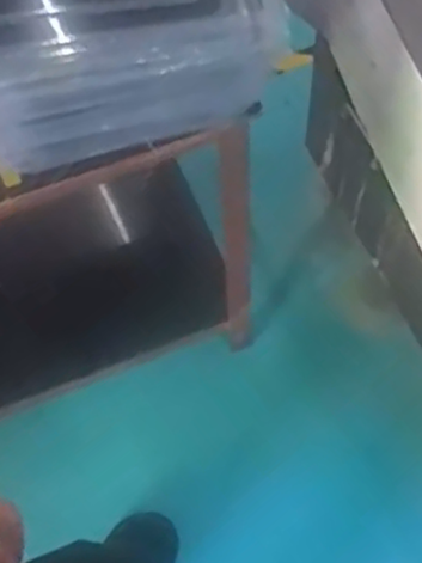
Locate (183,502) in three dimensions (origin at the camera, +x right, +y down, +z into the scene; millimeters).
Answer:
(-43, 352, 1369)

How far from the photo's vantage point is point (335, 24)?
840 millimetres

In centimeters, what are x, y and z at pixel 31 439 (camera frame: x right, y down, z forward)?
(-26.9, 23.6, 128.6)

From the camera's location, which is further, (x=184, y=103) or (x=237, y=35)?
(x=184, y=103)

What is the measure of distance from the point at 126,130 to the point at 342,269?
0.728 meters

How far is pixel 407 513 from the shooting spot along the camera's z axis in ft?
4.433

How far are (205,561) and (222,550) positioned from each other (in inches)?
1.28

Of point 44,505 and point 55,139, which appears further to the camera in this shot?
point 44,505

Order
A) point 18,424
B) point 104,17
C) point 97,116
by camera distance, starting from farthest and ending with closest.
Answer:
point 18,424
point 97,116
point 104,17

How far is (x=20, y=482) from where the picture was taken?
1.288 metres

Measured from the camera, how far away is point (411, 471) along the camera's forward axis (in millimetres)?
1364

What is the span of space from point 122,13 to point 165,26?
0.122 feet

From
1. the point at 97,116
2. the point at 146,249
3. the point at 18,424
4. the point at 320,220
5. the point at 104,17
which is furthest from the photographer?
the point at 146,249

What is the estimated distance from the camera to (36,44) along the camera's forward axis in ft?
2.199

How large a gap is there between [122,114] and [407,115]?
0.255 metres

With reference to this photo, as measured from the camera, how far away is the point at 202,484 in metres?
1.374

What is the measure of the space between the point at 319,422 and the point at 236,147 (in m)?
0.595

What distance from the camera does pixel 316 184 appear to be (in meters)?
1.563

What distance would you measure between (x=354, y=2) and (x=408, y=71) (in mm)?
113

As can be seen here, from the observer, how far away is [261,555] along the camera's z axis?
135.6 centimetres

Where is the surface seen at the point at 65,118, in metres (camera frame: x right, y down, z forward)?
(-0.127, -0.142, 0.733)

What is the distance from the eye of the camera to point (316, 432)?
4.550 feet

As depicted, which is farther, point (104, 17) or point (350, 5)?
point (350, 5)
